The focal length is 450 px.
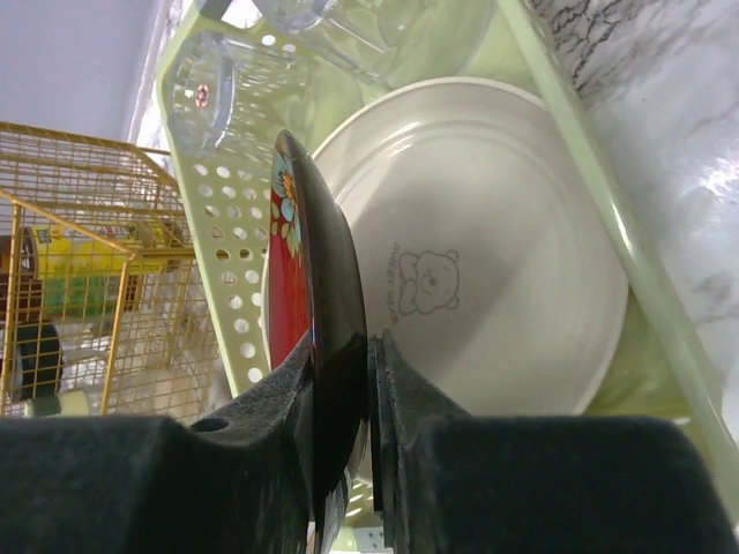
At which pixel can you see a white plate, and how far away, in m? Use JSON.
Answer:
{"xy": [497, 289], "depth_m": 0.213}

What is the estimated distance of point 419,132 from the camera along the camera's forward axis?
0.794 feet

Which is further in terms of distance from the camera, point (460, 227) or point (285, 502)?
point (460, 227)

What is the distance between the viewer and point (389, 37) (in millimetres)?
255

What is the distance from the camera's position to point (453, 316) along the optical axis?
0.739 feet

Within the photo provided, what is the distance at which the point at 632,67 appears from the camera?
0.608 ft

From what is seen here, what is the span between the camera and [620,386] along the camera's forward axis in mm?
189

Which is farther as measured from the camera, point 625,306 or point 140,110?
point 140,110

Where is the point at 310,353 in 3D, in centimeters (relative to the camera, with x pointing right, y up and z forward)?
(-1.6, -1.9, 11.5)

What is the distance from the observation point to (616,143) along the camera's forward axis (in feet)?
0.627

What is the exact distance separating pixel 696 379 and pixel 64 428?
5.00 inches

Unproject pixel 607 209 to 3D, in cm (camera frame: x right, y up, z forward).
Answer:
(6.3, 1.9, 12.1)

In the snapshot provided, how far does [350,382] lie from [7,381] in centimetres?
30.9

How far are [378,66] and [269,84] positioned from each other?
0.061 metres

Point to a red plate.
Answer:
(298, 266)

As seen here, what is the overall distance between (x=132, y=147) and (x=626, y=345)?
42.6 cm

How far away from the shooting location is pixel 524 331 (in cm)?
20.3

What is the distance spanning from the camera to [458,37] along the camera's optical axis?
0.235 metres

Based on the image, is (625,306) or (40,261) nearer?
(625,306)
